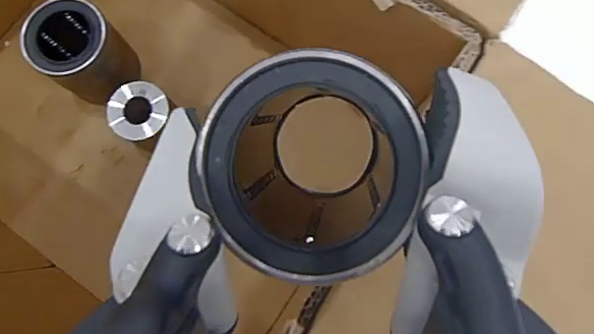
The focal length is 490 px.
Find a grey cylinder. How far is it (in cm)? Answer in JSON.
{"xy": [66, 40], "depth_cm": 31.1}
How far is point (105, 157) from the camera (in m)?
0.34
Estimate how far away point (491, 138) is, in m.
0.10
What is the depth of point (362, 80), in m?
0.10
